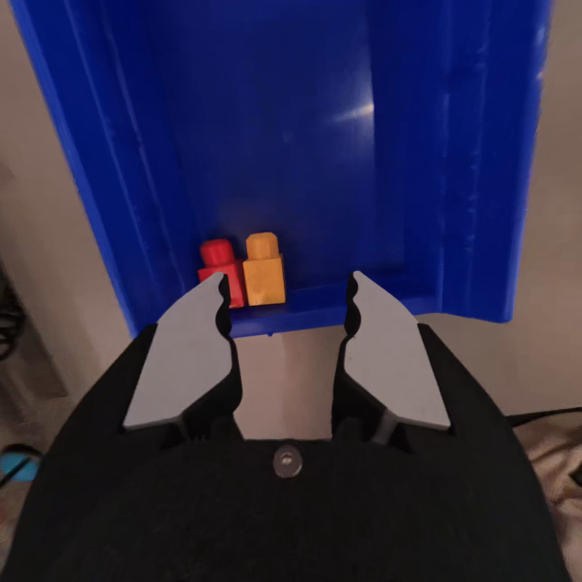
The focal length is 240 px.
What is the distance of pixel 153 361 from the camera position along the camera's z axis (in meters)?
0.075

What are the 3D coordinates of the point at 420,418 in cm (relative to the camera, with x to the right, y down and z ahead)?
(3.2, 3.1, 6.0)

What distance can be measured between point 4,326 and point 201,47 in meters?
0.567

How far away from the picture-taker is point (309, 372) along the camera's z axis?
26.6 centimetres

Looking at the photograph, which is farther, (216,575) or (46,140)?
(46,140)

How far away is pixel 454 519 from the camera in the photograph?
0.137 ft

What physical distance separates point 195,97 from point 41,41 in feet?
0.341

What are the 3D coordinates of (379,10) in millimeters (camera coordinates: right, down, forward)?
(64, -202, 176)

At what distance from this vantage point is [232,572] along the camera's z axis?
37 mm

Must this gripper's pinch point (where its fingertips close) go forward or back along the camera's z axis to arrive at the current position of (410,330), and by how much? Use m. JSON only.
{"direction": "back", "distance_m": 0.057}

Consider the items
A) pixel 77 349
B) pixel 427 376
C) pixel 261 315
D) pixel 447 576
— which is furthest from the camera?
pixel 77 349

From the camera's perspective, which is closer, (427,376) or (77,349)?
(427,376)

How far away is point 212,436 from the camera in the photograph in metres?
0.056

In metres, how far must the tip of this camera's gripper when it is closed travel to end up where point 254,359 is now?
0.150

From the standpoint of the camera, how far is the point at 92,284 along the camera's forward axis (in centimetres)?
23.9

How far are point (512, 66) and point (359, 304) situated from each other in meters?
0.130

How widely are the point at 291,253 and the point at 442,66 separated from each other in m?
0.158

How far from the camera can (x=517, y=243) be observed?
0.125 metres

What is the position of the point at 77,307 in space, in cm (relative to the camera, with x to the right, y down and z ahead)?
(-21.6, 1.7, 24.6)

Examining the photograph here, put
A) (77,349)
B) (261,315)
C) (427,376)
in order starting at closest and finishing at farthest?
(427,376)
(261,315)
(77,349)

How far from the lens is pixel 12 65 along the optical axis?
18.9 centimetres

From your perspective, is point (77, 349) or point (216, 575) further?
point (77, 349)

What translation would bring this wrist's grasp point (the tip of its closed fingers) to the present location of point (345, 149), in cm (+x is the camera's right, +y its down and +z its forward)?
(4.7, -10.8, 5.9)

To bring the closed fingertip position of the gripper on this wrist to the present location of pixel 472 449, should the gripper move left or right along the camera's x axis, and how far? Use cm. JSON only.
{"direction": "right", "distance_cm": 4.2}

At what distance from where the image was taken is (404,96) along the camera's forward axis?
18.7cm

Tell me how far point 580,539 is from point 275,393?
0.500 metres

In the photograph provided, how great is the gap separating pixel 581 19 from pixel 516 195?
18.8cm
